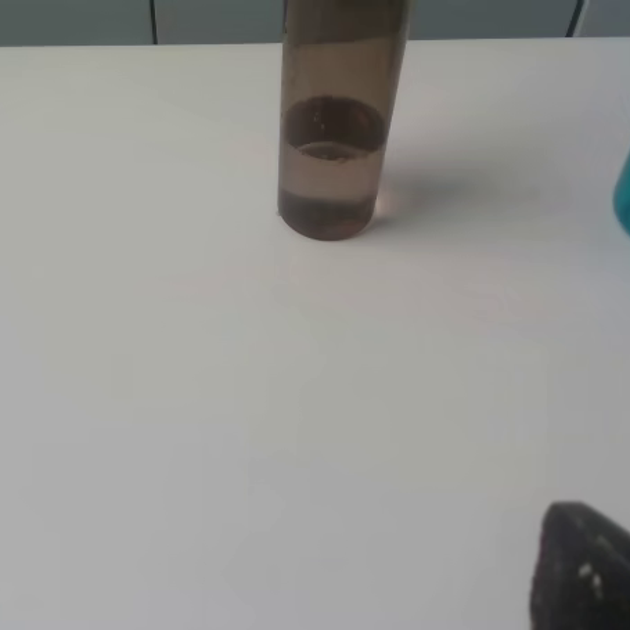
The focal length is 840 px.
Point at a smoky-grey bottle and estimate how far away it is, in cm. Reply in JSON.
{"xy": [342, 45], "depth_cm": 41.6}
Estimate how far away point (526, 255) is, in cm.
50.3
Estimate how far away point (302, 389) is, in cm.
43.5
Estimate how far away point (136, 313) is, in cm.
46.8
